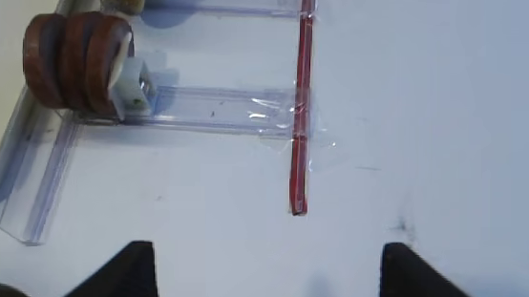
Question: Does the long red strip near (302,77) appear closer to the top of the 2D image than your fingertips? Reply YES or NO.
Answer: YES

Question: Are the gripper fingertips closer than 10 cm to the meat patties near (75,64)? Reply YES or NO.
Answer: NO

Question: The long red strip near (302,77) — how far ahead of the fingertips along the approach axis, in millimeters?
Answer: Roughly 256 mm

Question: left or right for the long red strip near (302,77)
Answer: Right

